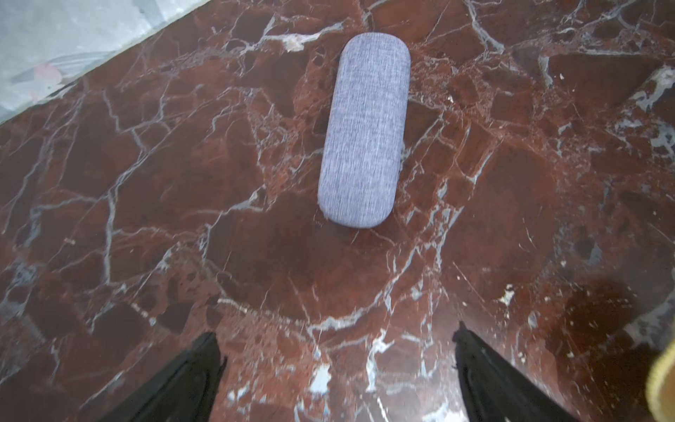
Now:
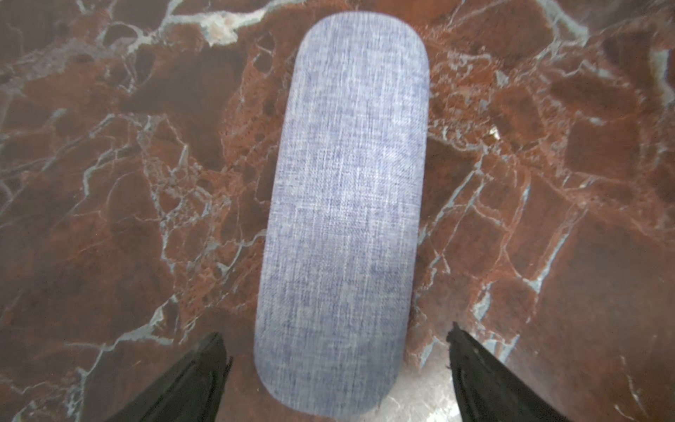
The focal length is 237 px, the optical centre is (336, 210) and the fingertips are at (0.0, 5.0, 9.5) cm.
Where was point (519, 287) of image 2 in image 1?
[464, 180]
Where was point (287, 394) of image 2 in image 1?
[335, 208]
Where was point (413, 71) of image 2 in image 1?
[402, 59]
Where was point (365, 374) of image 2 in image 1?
[376, 198]
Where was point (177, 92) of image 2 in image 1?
[268, 76]
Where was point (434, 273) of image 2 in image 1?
[415, 173]
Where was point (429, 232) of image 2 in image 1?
[412, 151]
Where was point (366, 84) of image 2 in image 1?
[378, 64]
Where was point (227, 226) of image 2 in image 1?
[296, 147]
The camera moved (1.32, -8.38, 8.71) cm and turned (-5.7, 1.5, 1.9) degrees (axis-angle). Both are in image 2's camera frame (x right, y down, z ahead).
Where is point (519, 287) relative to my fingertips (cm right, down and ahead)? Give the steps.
Same point in image 1: (464, 180)
Lens distortion: small
With the camera's turn undone = (464, 180) rotated by (5.7, -1.5, -1.9) degrees = (457, 152)
Parallax in y = 152 - 287 = -135 px
Pixels from centre = 152 - 210 = -58 px
Depth = (focal length * move down - pixels from centre * move ahead) / parallax = (237 * (-8.38) - (-58) * 8.71) / (-135) = (-1986.06 - (-505.18)) / (-135) = -1480.88 / (-135) = 11.0 cm
Right of the camera: about 8.5 cm
Down from the camera: about 3.4 cm
Offset = (right, down, depth) - fingertips = (8.5, 3.4, 11.0) - (0.0, 5.0, 9.5) = (8.5, -1.6, 1.5) cm
Between the fingers? no
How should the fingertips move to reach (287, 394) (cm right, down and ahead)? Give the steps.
Same point in image 1: (335, 208)
Lens distortion: small
With the camera's turn undone = (335, 208) rotated by (5.7, -1.5, -1.9) degrees = (328, 184)
Parallax in y = 184 - 394 = -210 px
Pixels from centre = 184 - 210 = -26 px
Depth = (focal length * move down - pixels from centre * move ahead) / parallax = (237 * (-8.38) - (-26) * 8.71) / (-210) = (-1986.06 - (-226.46)) / (-210) = -1759.6 / (-210) = 8.4 cm
Right of the camera: about -1.8 cm
Down from the camera: about 6.1 cm
Offset = (right, down, depth) - fingertips = (-1.8, 6.1, 8.4) - (0.0, 5.0, 9.5) = (-1.8, 1.1, -1.1) cm
Between the fingers? yes
